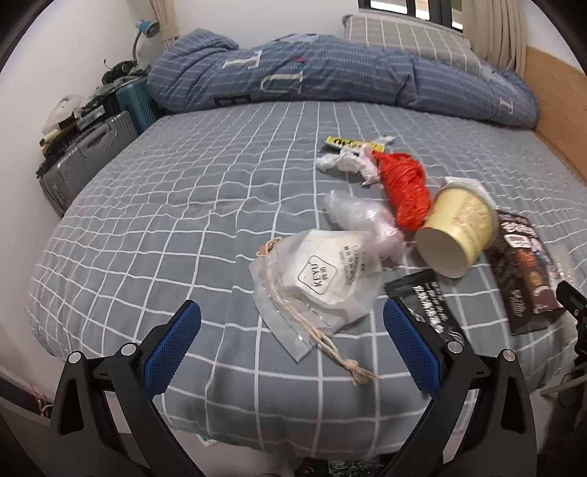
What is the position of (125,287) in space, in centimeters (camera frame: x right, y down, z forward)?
(-19.8, 5.6, 21.1)

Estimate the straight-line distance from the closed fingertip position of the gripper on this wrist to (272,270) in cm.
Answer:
7.3

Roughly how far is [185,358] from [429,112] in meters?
0.942

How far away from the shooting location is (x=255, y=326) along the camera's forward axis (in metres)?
0.180

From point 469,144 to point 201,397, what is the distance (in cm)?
74.8

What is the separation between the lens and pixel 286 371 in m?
0.153

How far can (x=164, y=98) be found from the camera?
0.709 m

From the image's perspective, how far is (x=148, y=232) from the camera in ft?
0.891

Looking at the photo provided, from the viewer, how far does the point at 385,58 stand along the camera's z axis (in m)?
0.520

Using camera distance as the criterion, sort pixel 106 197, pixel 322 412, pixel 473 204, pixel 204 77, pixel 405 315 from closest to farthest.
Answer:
pixel 405 315 → pixel 322 412 → pixel 473 204 → pixel 106 197 → pixel 204 77

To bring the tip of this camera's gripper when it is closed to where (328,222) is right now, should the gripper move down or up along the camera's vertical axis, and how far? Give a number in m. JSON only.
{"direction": "up", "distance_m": 0.057}

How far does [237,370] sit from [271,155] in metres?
0.355

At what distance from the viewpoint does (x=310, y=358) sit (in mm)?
159

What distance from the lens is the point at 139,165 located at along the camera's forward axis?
0.466 m

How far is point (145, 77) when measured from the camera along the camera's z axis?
0.657 meters

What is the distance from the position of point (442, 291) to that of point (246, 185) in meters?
0.295

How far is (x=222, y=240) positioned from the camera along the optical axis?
0.834ft

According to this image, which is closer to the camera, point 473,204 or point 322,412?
point 322,412

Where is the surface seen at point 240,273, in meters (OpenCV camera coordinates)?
(-0.050, 0.032, 0.217)

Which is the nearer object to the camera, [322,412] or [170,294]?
[322,412]

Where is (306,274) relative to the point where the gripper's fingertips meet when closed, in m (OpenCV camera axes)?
(0.012, -0.009, 0.043)

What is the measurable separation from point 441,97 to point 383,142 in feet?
1.614

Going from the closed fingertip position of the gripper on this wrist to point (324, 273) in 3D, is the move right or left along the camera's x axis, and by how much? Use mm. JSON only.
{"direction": "right", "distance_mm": 26}

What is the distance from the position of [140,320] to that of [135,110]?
965 mm

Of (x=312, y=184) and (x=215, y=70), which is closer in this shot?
(x=312, y=184)

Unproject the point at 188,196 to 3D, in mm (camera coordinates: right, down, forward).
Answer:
(-162, -70, 327)

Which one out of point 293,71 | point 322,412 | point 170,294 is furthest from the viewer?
point 293,71
